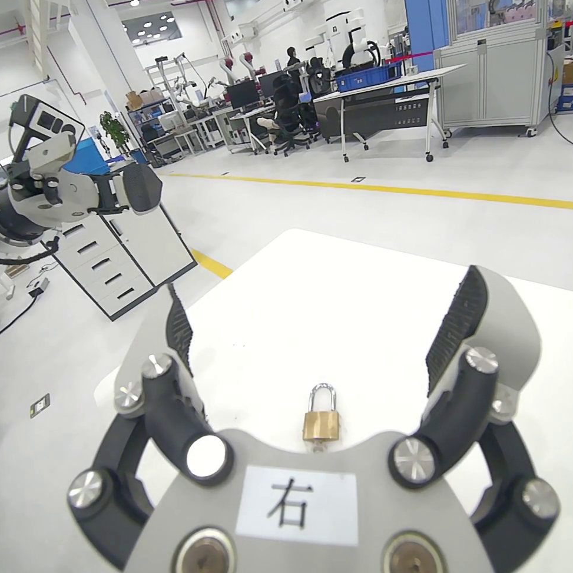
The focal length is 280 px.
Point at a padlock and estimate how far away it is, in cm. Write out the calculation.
Pixel: (320, 424)
Endpoints: (321, 383), (321, 442)
Size in the image = 442 − 383 = 59 px
Actual size ≈ 8.0 cm
Distance = focal length × actual size ÷ size in the image = 280 × 8.0 ÷ 59 = 38.0 cm
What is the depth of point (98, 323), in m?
2.307
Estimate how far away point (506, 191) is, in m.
2.021
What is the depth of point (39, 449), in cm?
145.4
